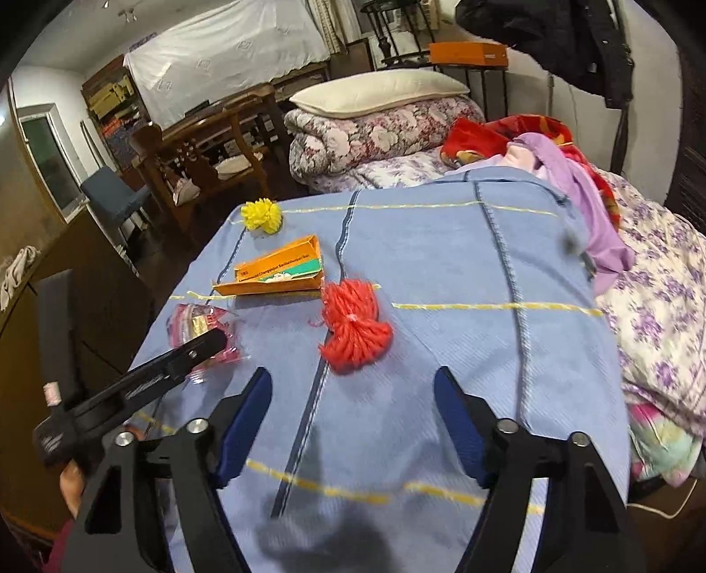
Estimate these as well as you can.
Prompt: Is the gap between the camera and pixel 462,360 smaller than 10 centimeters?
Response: No.

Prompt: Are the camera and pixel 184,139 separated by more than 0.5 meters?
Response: Yes.

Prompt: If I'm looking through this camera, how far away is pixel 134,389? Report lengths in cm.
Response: 10.9 centimeters.

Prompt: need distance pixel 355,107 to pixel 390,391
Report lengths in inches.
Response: 36.8 inches.

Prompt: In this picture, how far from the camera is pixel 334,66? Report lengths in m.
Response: 2.252 meters.

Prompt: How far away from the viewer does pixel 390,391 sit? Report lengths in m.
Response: 0.171 meters.

